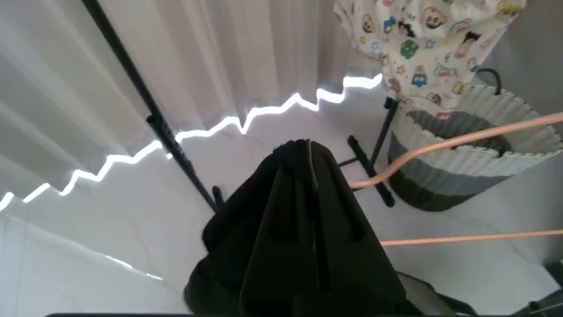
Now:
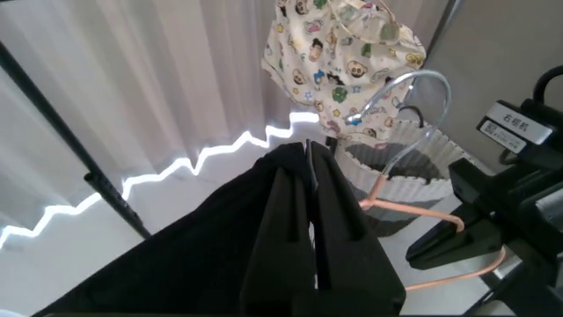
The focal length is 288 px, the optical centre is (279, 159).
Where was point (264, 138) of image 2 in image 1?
[314, 101]
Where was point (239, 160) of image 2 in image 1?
[288, 122]
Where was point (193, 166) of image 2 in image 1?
[242, 125]
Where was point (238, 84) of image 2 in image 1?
[293, 41]
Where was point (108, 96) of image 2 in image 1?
[165, 47]
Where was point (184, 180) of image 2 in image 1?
[232, 138]
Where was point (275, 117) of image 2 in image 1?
[328, 80]
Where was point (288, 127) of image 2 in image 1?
[340, 91]
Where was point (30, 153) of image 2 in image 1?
[95, 101]
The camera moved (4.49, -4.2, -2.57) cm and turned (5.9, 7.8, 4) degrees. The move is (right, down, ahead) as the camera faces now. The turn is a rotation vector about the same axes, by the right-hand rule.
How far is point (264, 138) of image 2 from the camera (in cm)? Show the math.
Same point in image 1: (314, 101)
Lens distortion: small
Without the rotation = (314, 101) rotated by (-5.9, -7.8, -4) degrees = (271, 131)
Shift in x = 271 - 264 = 7 px, too small to triangulate
Depth by eye ≈ 166.0 cm
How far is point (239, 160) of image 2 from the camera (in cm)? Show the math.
Same point in image 1: (288, 122)
Lens distortion: small
Without the rotation = (288, 122) rotated by (-5.9, -7.8, -4) degrees = (247, 153)
Shift in x = 247 - 239 = 8 px, too small to triangulate
Depth by eye ≈ 161.4 cm
